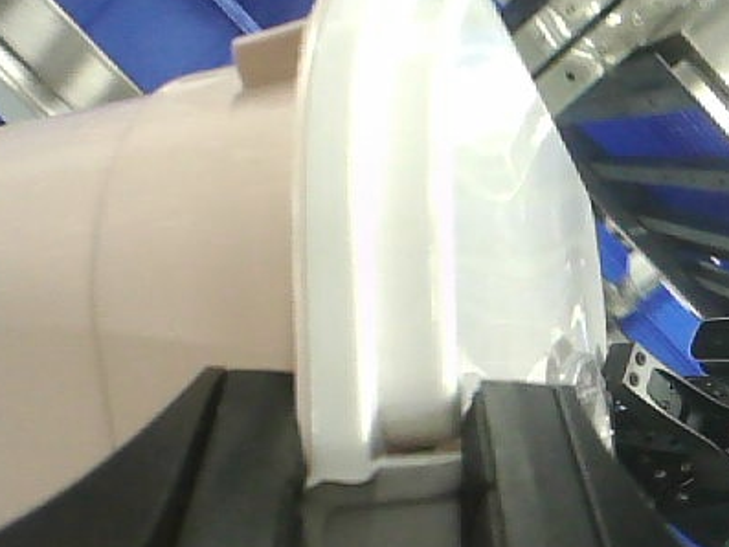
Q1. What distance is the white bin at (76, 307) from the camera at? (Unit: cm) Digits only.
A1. 14.0

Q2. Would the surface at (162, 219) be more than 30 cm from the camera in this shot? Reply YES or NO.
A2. NO

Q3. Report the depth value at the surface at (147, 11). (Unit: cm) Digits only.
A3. 100.3

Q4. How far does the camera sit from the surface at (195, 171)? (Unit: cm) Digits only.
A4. 13.4

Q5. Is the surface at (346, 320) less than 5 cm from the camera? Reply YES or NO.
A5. NO

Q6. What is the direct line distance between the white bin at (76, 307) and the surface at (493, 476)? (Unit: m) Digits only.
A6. 0.078

